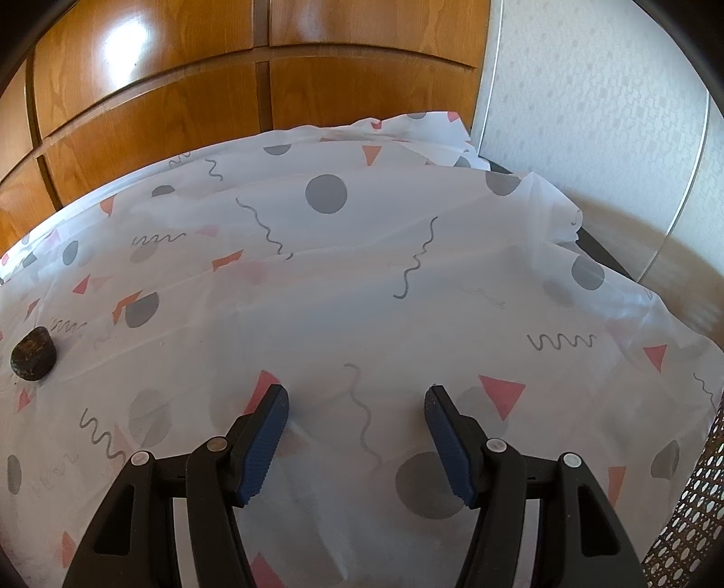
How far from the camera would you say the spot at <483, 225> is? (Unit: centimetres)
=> 18.8
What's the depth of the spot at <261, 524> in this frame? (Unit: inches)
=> 3.2
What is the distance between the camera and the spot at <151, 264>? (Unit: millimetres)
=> 179
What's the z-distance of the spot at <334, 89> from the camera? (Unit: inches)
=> 12.1
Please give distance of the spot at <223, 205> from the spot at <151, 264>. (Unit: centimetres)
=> 7.8
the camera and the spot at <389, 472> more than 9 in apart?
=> nope
